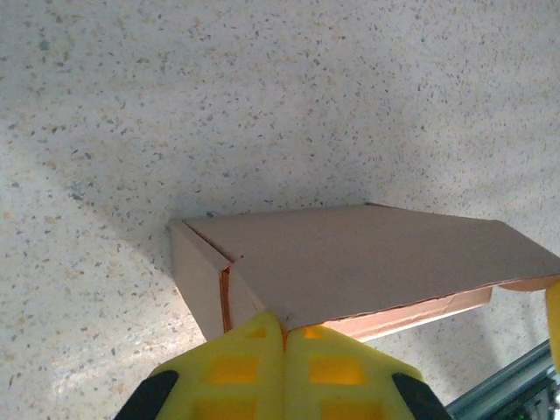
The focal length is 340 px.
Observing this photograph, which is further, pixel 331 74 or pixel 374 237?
pixel 331 74

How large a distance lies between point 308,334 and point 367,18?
239 mm

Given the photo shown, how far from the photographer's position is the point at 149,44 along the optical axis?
0.182 meters

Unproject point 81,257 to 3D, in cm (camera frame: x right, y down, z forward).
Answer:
(-10.7, 2.6, 18.3)

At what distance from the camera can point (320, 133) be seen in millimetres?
238

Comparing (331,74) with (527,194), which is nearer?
(331,74)

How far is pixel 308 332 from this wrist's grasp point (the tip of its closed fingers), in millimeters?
15

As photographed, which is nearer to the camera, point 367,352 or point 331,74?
point 367,352

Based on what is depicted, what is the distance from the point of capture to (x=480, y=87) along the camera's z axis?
12.07 inches

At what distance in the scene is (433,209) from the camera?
0.993 ft

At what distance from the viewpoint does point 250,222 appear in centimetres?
18.7

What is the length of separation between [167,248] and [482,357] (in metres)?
0.367

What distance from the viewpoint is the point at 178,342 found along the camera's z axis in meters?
0.215

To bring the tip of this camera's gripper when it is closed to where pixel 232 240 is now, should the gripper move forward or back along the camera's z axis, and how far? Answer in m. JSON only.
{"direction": "forward", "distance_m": 0.057}

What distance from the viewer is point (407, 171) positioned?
0.281 metres

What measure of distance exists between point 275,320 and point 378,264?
54 mm

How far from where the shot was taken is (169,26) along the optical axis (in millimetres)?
185

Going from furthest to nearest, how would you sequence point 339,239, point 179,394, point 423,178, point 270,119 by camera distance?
point 423,178 > point 270,119 > point 339,239 > point 179,394

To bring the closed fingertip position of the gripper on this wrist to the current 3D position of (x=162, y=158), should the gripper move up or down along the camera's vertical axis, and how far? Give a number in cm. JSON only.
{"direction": "up", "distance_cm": 6.3}

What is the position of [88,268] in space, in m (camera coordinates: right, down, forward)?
(-0.105, 0.032, 0.185)

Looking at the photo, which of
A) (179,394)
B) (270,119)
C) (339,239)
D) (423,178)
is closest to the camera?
(179,394)

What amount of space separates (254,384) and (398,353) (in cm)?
29.3

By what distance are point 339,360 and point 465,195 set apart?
0.301m

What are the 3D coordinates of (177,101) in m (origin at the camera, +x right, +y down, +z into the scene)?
(-0.058, -0.062, 0.193)

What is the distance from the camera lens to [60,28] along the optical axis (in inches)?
6.45

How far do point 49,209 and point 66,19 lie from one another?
9.4 cm

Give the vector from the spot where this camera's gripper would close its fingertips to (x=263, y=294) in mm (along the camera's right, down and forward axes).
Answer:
(-6, -9, 7)
